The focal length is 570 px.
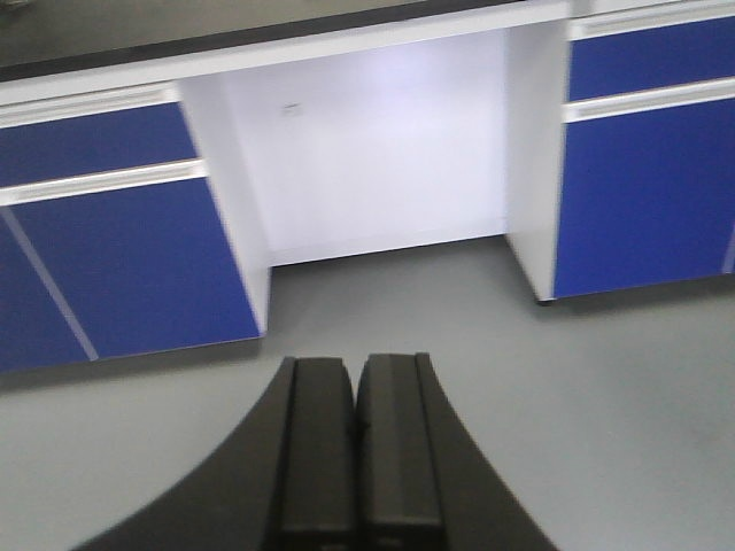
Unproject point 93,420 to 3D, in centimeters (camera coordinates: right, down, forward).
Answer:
(-56.6, 36.8, 123.2)

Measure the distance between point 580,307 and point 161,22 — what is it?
3.400ft

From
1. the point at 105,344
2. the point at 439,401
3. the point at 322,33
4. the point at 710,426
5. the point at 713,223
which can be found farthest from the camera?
the point at 105,344

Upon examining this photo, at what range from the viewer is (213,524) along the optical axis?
67mm

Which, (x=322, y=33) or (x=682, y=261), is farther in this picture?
(x=682, y=261)

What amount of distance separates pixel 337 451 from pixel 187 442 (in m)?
1.158

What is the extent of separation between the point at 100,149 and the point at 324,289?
67.2cm

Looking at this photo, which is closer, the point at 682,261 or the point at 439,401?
the point at 439,401

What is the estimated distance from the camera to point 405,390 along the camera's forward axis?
0.103m

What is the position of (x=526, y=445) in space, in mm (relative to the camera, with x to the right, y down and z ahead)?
(314, 355, 1031)

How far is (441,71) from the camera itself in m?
1.269

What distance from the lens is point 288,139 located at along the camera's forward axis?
1343mm

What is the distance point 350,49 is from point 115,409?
915mm

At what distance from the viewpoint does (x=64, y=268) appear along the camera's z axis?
43.76 inches

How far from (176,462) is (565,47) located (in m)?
1.034

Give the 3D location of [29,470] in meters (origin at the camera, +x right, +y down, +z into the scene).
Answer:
(-0.662, 0.446, 1.154)

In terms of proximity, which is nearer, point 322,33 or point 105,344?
point 322,33

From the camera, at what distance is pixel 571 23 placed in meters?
0.892

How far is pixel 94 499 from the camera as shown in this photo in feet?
3.528

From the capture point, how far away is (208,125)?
108.0 centimetres

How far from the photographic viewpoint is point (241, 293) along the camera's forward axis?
3.870ft

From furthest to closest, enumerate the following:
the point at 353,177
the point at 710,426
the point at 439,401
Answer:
the point at 353,177
the point at 710,426
the point at 439,401

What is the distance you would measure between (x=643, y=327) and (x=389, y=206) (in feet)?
2.127
